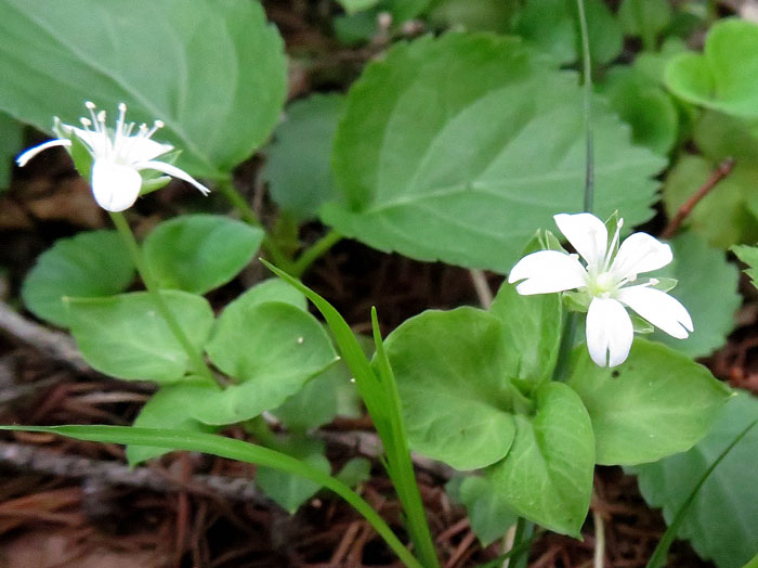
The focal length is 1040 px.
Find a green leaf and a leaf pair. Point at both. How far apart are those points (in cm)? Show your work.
Green leaf: pixel (474, 154), depth ≈ 14.1 cm
Leaf pair: pixel (536, 414), depth ≈ 10.4 cm
Offset across the image ≈ 3.1 cm
Depth offset = 14.1 − 10.4 = 3.7 cm
Straight-line distance = √(offset across the image² + depth offset²) = √(3.1² + 3.7²) = 4.8 cm
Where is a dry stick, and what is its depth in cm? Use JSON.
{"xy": [697, 197], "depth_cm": 14.5}
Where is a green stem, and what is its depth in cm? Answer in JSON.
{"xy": [158, 297], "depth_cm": 10.8}
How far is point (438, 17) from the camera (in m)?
0.17
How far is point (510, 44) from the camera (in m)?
0.14
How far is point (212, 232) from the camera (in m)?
0.13
